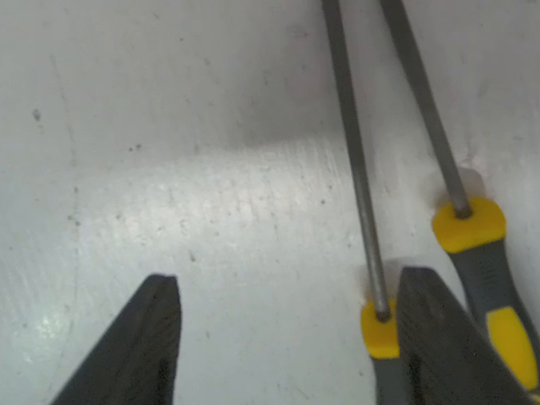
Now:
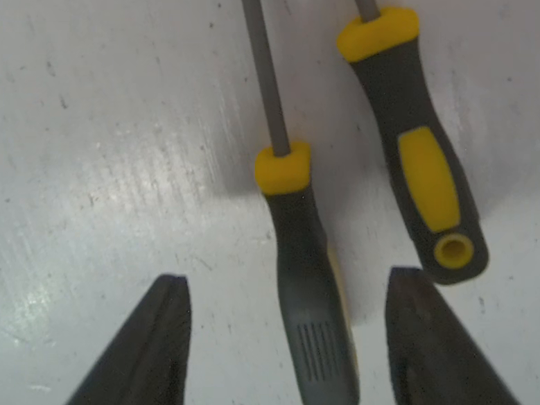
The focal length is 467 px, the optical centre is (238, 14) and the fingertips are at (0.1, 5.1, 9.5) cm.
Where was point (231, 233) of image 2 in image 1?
[328, 368]
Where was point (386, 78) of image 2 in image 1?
[477, 266]
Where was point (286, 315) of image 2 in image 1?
out of view
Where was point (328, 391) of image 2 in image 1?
out of view
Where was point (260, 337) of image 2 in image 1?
out of view
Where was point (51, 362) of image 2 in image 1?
out of view
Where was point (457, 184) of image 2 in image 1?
[536, 354]
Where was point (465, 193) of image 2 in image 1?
out of view
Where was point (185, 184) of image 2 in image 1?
[291, 326]
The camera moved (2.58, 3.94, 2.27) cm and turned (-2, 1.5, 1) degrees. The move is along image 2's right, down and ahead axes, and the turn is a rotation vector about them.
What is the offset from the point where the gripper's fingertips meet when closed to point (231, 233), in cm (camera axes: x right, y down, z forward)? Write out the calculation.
Match in image 1: (328, 368)
Lens distortion: small, but non-square pixels can throw off triangulation
Depth by eye ≈ 11.4 cm
Right of the camera ≈ -0.2 cm
Down from the camera ≈ 5.0 cm
Offset = (right, down, depth) - fingertips = (-0.2, 5.0, 11.4) - (0.1, 5.1, 9.5) = (-0.3, -0.1, 1.9) cm
If I closed now, would that point be between the fingertips? no
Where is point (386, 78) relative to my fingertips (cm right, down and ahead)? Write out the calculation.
Match in image 1: (477, 266)
Lens distortion: small, but non-square pixels can throw off triangulation
Depth by eye ≈ 9.3 cm
Right of the camera = (x - centre x) * depth / focal length = (386 - 238) * 9.3 / 467 = 2.9 cm
Down from the camera = (y - centre y) * depth / focal length = (78 - 14) * 9.3 / 467 = 1.3 cm
Offset = (right, down, depth) - fingertips = (2.9, 1.3, 9.3) - (0.1, 5.1, 9.5) = (2.8, -3.8, -0.2) cm
If I closed now, would that point be between the fingertips? no
